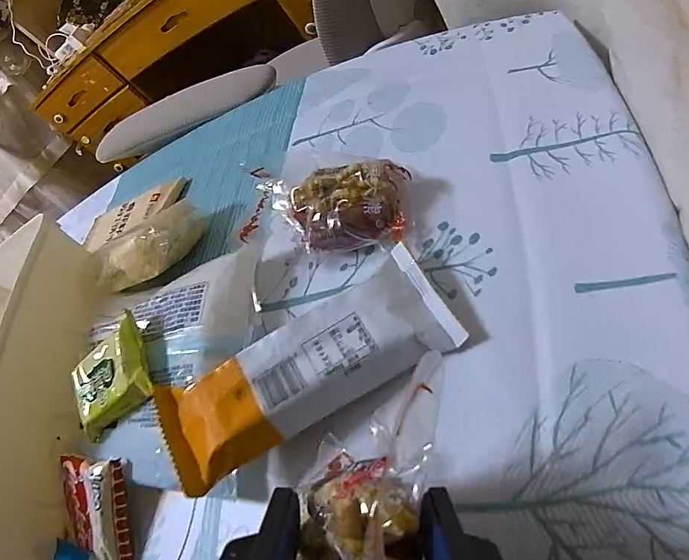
the patterned tablecloth at (581, 242) camera depth: 17.3 centimetres
lens-to-spot at (443, 360) distance: 17.6 centimetres
camera range to the spot at (396, 481): 10.1 centimetres
distance from camera to the spot at (515, 256): 18.5 centimetres
straight-line distance the patterned tablecloth at (581, 242) to the spot at (62, 123): 152.8 centimetres
depth reading for the spot at (447, 263): 19.9 centimetres
